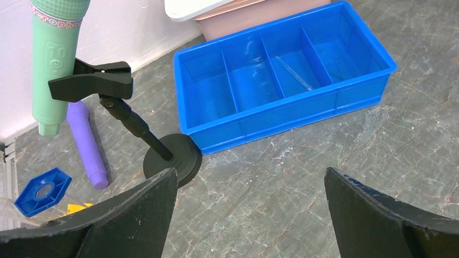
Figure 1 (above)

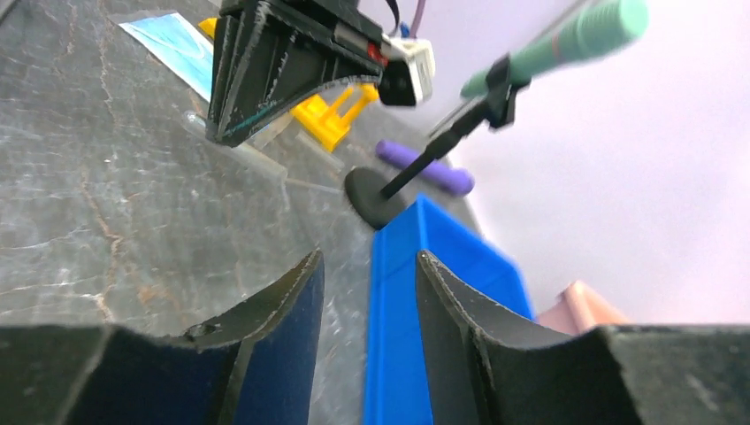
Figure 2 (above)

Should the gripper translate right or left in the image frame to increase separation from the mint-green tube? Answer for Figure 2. left
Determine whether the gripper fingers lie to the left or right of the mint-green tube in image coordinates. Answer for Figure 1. right
